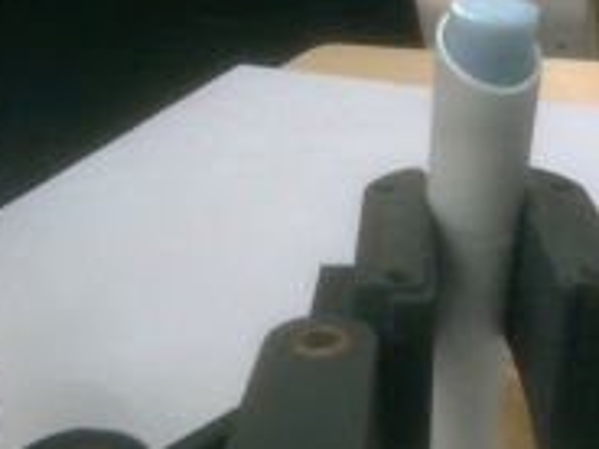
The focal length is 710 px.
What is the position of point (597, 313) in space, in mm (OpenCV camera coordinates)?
(31, 9, 70)

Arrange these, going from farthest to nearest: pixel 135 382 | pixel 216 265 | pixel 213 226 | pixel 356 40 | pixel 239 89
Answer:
pixel 356 40 > pixel 239 89 > pixel 213 226 > pixel 216 265 > pixel 135 382

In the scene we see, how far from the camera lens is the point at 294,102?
551 mm

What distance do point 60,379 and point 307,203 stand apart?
15.9 cm

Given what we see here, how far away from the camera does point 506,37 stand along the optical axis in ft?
0.250

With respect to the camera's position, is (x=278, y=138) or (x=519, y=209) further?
(x=278, y=138)

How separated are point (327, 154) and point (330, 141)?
2.0 cm

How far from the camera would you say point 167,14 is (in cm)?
104.2

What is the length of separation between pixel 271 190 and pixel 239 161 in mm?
58

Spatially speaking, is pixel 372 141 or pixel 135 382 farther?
pixel 372 141

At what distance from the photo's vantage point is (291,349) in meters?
0.071

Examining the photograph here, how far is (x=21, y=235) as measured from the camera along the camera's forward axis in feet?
1.658

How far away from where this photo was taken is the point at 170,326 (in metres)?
0.368

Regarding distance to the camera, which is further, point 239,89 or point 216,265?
point 239,89

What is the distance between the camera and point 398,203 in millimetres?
94

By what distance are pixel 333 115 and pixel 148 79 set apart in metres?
0.587

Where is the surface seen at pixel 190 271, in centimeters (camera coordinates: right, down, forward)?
(-5.8, 2.5, 40.3)

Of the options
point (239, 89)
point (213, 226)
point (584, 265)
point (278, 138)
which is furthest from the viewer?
point (239, 89)

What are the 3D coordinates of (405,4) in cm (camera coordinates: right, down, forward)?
(21.7, -45.0, 141.0)

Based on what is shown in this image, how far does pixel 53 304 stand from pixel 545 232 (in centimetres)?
37.9

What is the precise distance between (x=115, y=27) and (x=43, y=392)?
0.729m

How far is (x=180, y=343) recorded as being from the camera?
35.4 centimetres

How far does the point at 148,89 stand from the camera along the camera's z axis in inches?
40.77
